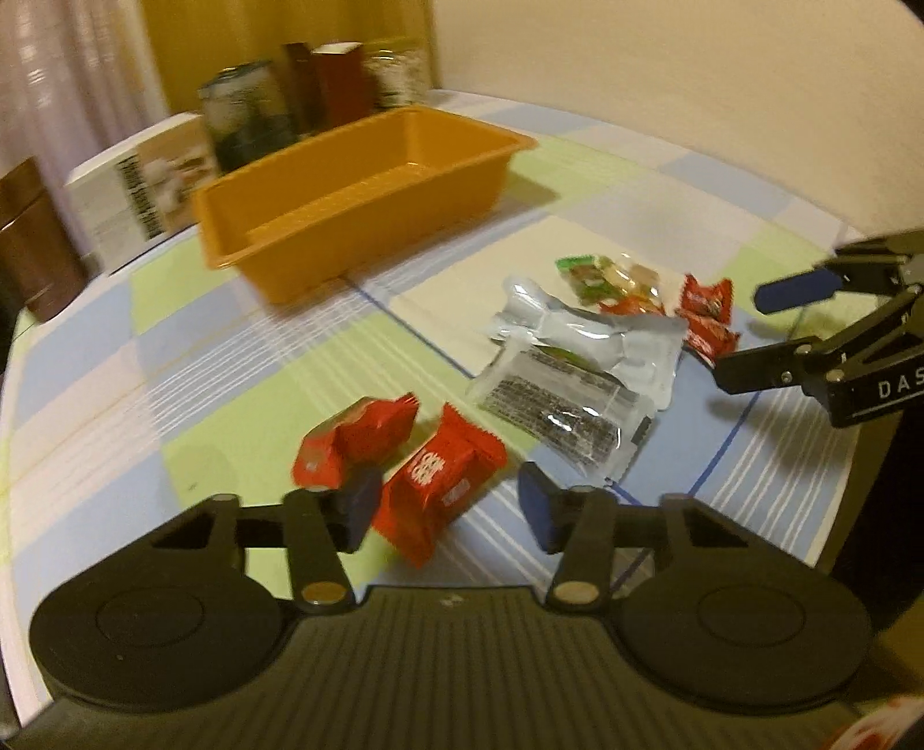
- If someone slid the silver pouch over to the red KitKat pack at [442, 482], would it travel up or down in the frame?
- down
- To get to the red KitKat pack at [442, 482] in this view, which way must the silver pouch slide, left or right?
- left
